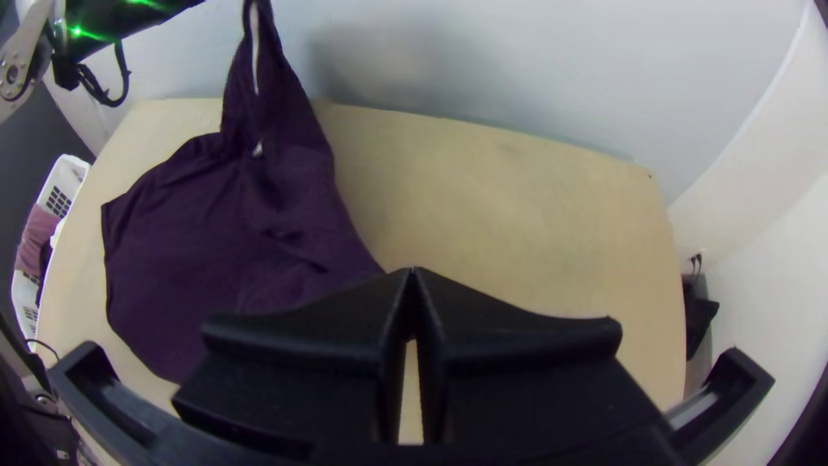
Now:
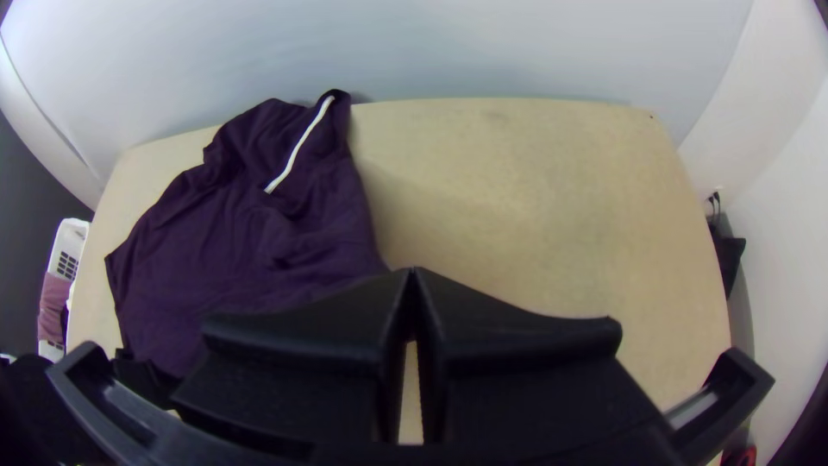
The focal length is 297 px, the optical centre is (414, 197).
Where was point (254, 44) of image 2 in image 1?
[294, 28]
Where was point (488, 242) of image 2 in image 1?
[481, 264]
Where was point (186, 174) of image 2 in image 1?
[200, 139]
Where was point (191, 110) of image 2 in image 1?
[217, 76]
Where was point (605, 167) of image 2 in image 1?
[598, 215]
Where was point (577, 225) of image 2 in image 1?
[563, 263]
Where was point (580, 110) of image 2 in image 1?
[587, 158]
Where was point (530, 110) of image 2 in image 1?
[541, 149]
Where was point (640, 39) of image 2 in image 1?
[656, 102]
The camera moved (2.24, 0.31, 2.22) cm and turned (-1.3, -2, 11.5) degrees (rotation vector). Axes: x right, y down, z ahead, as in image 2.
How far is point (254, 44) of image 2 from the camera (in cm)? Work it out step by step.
Match in image 1: (294, 28)
Lens distortion: too large to triangulate
Depth by eye ≈ 36.4 cm
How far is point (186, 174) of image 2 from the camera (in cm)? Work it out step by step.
Match in image 1: (200, 139)
Lens distortion: too large to triangulate
Depth by eye ≈ 35.9 cm
